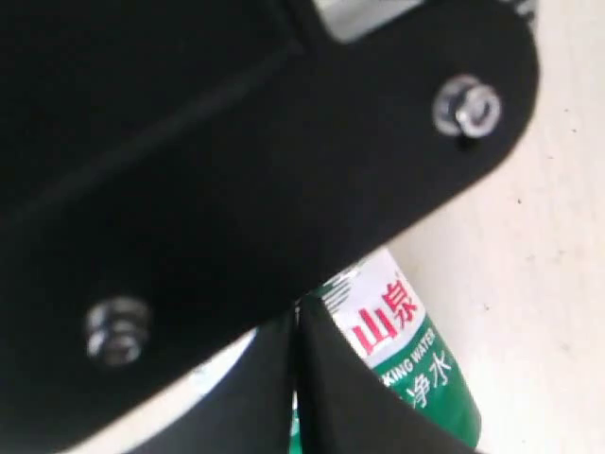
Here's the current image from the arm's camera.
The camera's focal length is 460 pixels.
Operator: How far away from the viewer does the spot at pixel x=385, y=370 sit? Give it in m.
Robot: Estimated at 0.132 m.
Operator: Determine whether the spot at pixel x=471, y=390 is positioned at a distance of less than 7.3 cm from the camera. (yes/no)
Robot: no
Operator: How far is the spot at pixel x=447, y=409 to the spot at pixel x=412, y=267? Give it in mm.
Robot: Just about 49 mm.
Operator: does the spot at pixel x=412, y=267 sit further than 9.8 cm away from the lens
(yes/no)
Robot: yes
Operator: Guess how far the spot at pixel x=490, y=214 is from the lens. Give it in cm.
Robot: Maybe 16.4 cm.
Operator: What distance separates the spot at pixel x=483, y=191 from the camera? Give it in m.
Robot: The spot at pixel x=483, y=191 sits about 0.164 m away.
